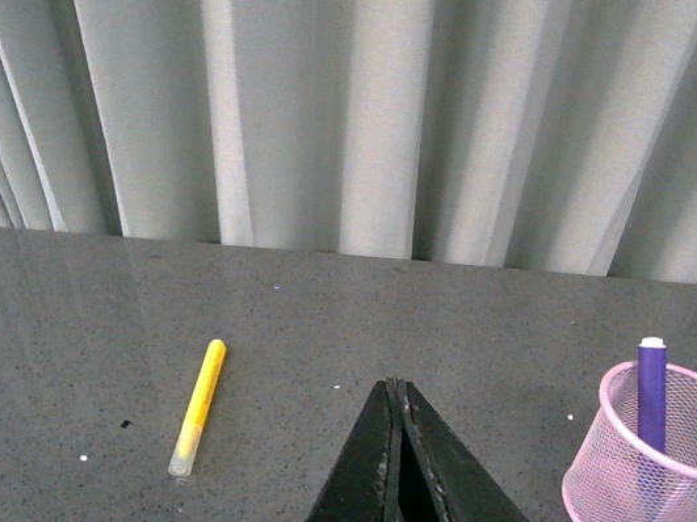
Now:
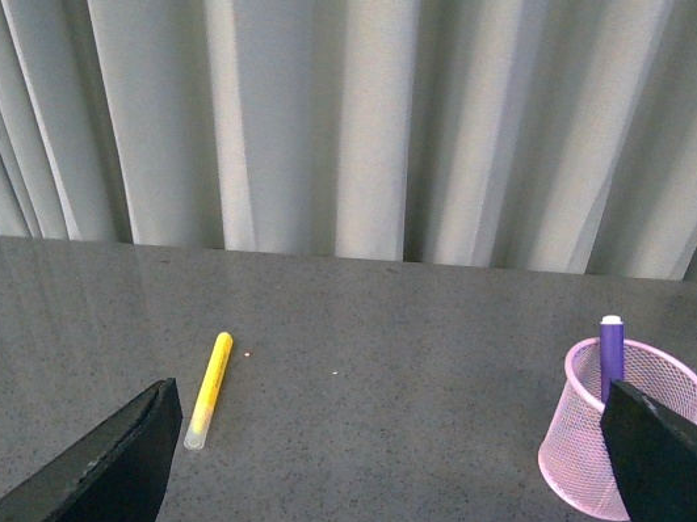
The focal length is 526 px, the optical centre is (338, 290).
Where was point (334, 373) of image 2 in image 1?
[336, 387]
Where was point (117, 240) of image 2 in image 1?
[105, 232]
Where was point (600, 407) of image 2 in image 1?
[643, 447]
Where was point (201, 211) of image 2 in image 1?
[195, 203]
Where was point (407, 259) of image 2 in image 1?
[416, 257]
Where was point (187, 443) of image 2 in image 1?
[172, 469]
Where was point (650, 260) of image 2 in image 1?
[678, 262]
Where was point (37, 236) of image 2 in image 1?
[19, 227]
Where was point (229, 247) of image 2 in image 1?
[224, 241]
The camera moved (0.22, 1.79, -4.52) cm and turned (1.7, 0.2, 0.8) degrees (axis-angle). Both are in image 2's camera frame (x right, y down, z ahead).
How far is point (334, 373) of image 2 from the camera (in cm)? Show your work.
Match in image 1: (336, 387)
Lens distortion: small
Without the rotation = (336, 387) rotated by (-1.7, -0.2, -0.8) degrees = (336, 403)
Parallax in y = 403 - 373 = 30 px
Pixels from centre = 403 - 290 = 113 px
Depth = (focal length · move down - pixels from centre · move ahead) / parallax = (526 · 1.79 - 113 · (-4.52)) / 30 = (941.54 - (-510.76)) / 30 = 1452.3 / 30 = 48.4 cm
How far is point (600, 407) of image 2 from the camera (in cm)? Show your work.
Match in image 1: (643, 447)
Lens distortion: small
Without the rotation = (643, 447) rotated by (-1.7, -0.2, -0.8) degrees = (646, 460)
Parallax in y = 460 - 407 = 53 px
Pixels from centre = 460 - 290 = 170 px
Depth = (focal length · move down - pixels from centre · move ahead) / parallax = (526 · 1.79 - 170 · (-4.52)) / 53 = (941.54 - (-768.4)) / 53 = 1709.94 / 53 = 32.3 cm
